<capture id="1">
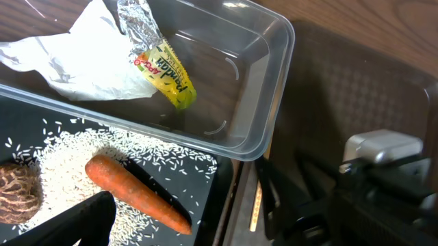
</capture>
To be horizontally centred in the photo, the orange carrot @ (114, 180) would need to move right.
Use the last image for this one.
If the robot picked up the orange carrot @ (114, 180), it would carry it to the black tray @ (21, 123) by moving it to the left in the frame.
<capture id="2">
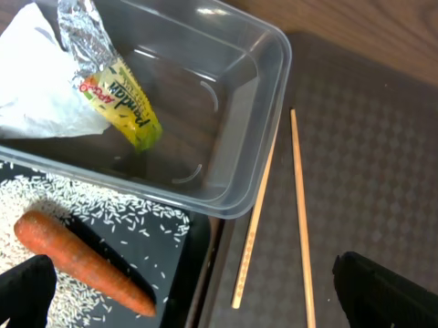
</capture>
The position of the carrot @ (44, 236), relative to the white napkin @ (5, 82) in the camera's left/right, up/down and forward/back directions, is 3.8cm right, 11.9cm down and 1.3cm back.
